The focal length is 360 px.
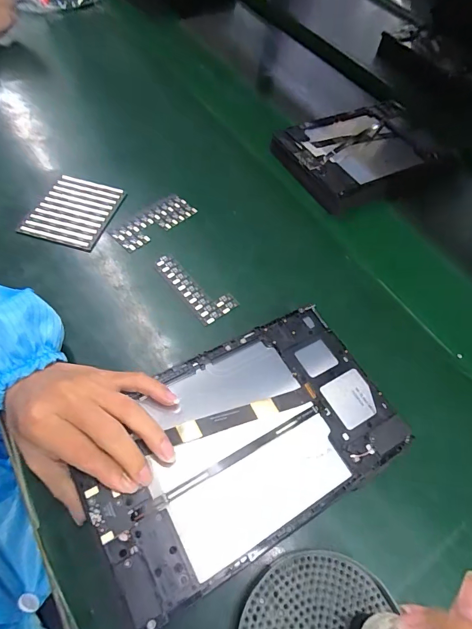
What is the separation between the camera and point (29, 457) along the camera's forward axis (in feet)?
0.901

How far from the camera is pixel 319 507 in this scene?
263 millimetres

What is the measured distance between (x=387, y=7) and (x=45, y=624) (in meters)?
1.370

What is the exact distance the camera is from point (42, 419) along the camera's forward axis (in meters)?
0.243

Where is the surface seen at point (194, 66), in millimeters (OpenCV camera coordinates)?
(-72, -440, 661)

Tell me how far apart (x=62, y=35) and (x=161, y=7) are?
21.0 centimetres

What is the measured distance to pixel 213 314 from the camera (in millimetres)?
372

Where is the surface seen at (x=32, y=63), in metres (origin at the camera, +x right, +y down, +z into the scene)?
(-0.366, -0.453, 0.682)

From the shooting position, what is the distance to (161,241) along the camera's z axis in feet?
1.387

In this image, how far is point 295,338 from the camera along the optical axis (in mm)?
333

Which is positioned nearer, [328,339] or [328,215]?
[328,339]

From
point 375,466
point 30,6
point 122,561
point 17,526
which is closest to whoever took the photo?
point 122,561

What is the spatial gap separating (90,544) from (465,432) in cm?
32.5

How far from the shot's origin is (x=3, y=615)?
31.5 cm

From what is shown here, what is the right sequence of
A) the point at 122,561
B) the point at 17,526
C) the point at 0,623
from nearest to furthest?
1. the point at 122,561
2. the point at 0,623
3. the point at 17,526

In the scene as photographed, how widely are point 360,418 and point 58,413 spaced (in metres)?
0.230

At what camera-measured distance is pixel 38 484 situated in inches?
10.80

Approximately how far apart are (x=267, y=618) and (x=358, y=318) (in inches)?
10.51

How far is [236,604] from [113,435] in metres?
0.145

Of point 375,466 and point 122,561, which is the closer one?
point 122,561

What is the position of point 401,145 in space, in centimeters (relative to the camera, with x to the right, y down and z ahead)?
(24.2, -24.6, 53.0)

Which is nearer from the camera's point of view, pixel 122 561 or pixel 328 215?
pixel 122 561

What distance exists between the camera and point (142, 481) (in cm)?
25.5
